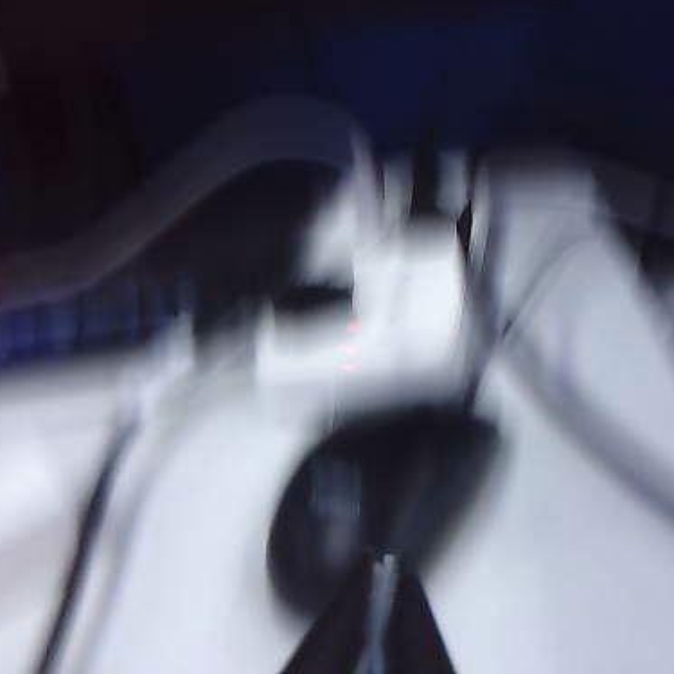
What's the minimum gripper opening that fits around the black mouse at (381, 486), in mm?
57
